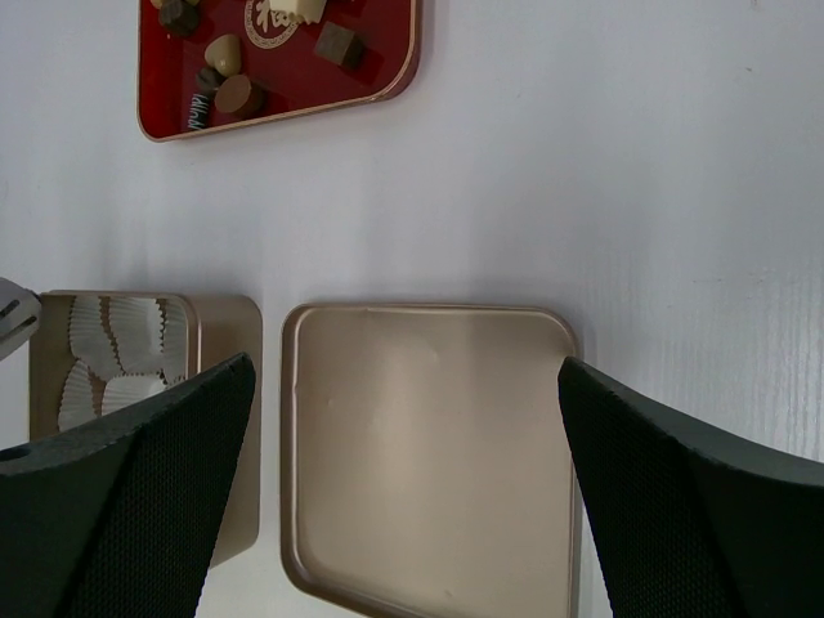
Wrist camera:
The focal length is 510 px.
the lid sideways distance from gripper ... 1.0 centimetres right
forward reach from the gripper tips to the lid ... 4.8 centimetres
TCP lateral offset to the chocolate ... 12.2 centimetres left
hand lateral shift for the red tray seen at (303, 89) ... 7.1 centimetres left
